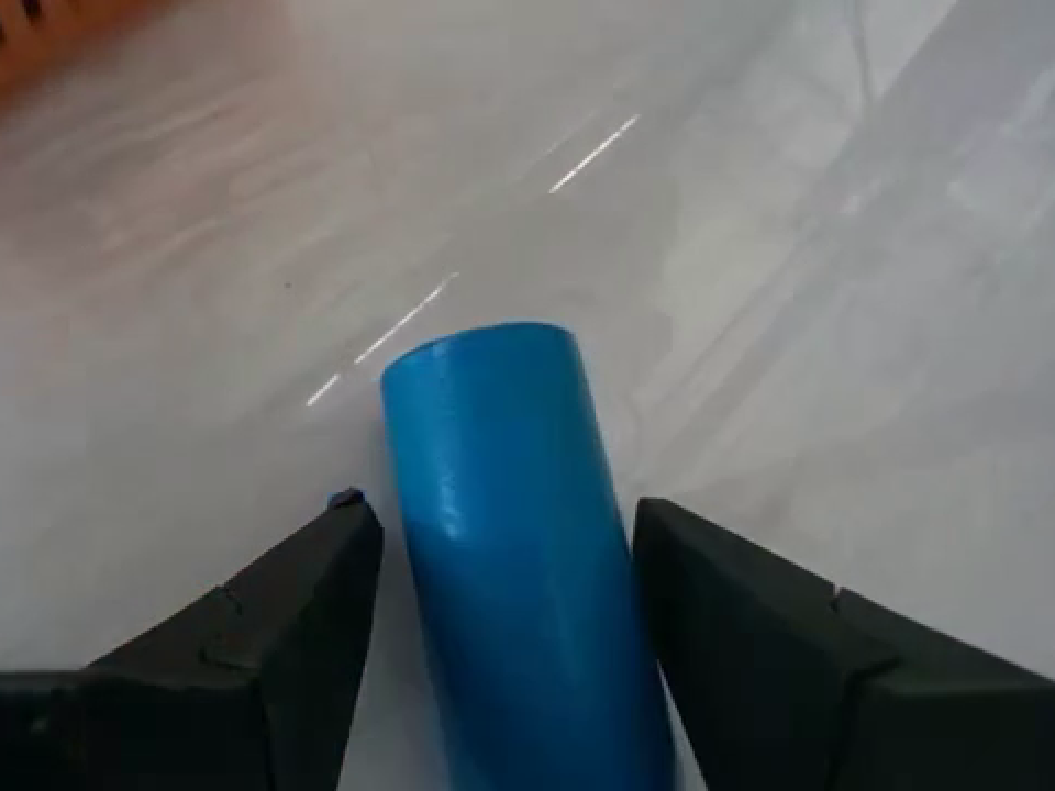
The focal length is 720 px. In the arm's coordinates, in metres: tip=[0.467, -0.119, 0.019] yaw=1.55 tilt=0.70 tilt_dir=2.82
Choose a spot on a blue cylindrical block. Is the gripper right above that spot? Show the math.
Blue cylindrical block: pixel (517, 548)
Going straight down, the gripper lands at: (509, 526)
Error right in the picture ~ -0.005 m
Error up in the picture ~ -0.006 m
Picture right, in the arm's axes = (cos(yaw), sin(yaw)) = (cos(1.55), sin(1.55)) = (0.021, 1.000)
Picture up, in the arm's axes = (-sin(yaw), cos(yaw)) = (-1.000, 0.021)
Move = error right * picture right + error up * picture up = -0.005 * (0.021, 1.000) + (-0.006) * (-1.000, 0.021) = (0.006, -0.005) m
Goal = tip + move = (0.467, -0.119) + (0.006, -0.005) = (0.473, -0.124) m
Distance to move = sqrt(0.006**2 + (-0.005)**2) = 0.008 m
Lined up (within 0.02 m)? 0.008 < 0.02, so yes
